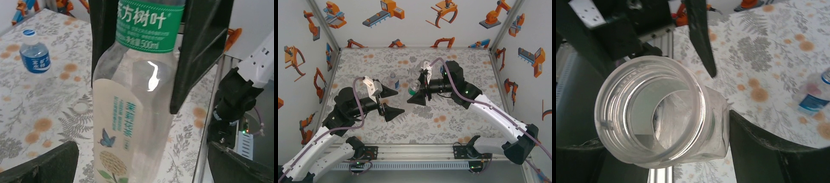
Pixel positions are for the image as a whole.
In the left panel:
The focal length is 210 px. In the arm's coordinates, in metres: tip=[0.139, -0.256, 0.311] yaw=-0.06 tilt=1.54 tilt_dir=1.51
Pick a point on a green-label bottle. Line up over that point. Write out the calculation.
Green-label bottle: at (132, 125)
Spot straight below the gripper: (138, 167)
Error right in the picture ~ -0.008 m
Error up in the picture ~ 0.011 m
Picture right, in the arm's axes = (cos(yaw), sin(yaw)) = (cos(-0.06), sin(-0.06)) = (0.998, -0.060)
Picture up, in the arm's axes = (-sin(yaw), cos(yaw)) = (0.060, 0.998)
Move = error right * picture right + error up * picture up = -0.008 * (0.998, -0.060) + 0.011 * (0.060, 0.998) = (-0.007, 0.011) m
Target = tip + move = (0.139, -0.256) + (-0.007, 0.011) = (0.132, -0.245) m
Distance to move = sqrt((-0.007)**2 + 0.011**2) = 0.013 m
Lined up to begin with (within 0.02 m)? 0.013 < 0.02, so yes
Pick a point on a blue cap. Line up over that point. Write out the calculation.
Blue cap: at (28, 32)
Spot straight below the gripper: (138, 167)
Error right in the picture ~ -0.236 m
Error up in the picture ~ 0.348 m
Picture right, in the arm's axes = (cos(yaw), sin(yaw)) = (cos(-0.06), sin(-0.06)) = (0.998, -0.060)
Picture up, in the arm's axes = (-sin(yaw), cos(yaw)) = (0.060, 0.998)
Move = error right * picture right + error up * picture up = -0.236 * (0.998, -0.060) + 0.348 * (0.060, 0.998) = (-0.215, 0.361) m
Target = tip + move = (0.139, -0.256) + (-0.215, 0.361) = (-0.076, 0.105) m
Distance to move = sqrt((-0.215)**2 + 0.361**2) = 0.420 m
Lined up to begin with (within 0.02 m)? 0.420 >= 0.02, so no
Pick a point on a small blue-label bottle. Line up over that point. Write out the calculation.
Small blue-label bottle: at (35, 54)
Spot straight below the gripper: (138, 167)
Error right in the picture ~ -0.226 m
Error up in the picture ~ 0.329 m
Picture right, in the arm's axes = (cos(yaw), sin(yaw)) = (cos(-0.06), sin(-0.06)) = (0.998, -0.060)
Picture up, in the arm's axes = (-sin(yaw), cos(yaw)) = (0.060, 0.998)
Move = error right * picture right + error up * picture up = -0.226 * (0.998, -0.060) + 0.329 * (0.060, 0.998) = (-0.206, 0.342) m
Target = tip + move = (0.139, -0.256) + (-0.206, 0.342) = (-0.067, 0.086) m
Distance to move = sqrt((-0.206)**2 + 0.342**2) = 0.399 m
Lined up to begin with (within 0.02 m)? 0.399 >= 0.02, so no
